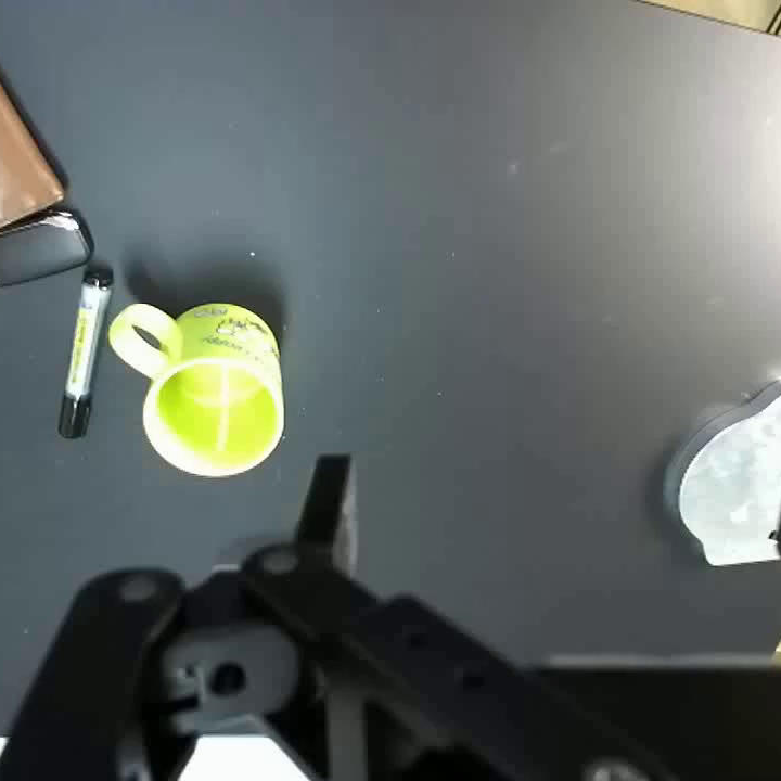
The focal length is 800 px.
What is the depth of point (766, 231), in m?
0.628
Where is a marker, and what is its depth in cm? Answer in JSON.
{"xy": [75, 413], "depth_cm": 57.2}
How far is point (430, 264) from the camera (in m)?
0.587
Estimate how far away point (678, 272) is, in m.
0.631
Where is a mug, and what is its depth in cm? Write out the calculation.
Position in the image: (215, 399)
Opposite edges: (196, 306), (196, 474)
Size in the image = 474 - 306 = 168 px
Physical size ≈ 11.7 cm
Distance = focal length · physical size / size in the image = 800 · 11.7 / 168 = 55.7 cm
